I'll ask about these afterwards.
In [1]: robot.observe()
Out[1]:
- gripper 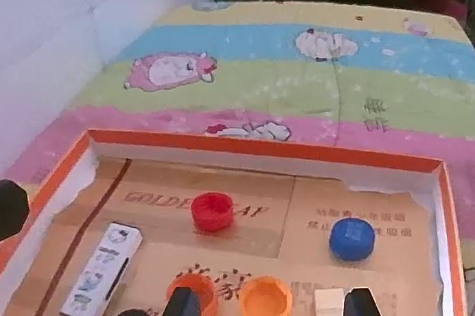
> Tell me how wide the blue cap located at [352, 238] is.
That'd be about 0.030 m.
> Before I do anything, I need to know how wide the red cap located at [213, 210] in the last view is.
roughly 0.032 m
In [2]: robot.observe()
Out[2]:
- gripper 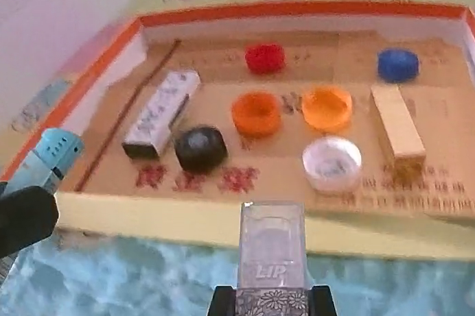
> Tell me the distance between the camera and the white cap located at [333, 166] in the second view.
0.224 m from the camera.
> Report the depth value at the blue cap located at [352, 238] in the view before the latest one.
The blue cap located at [352, 238] in the view before the latest one sits about 0.269 m away.
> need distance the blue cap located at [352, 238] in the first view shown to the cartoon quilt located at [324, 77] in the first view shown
About 0.254 m, straight-line.
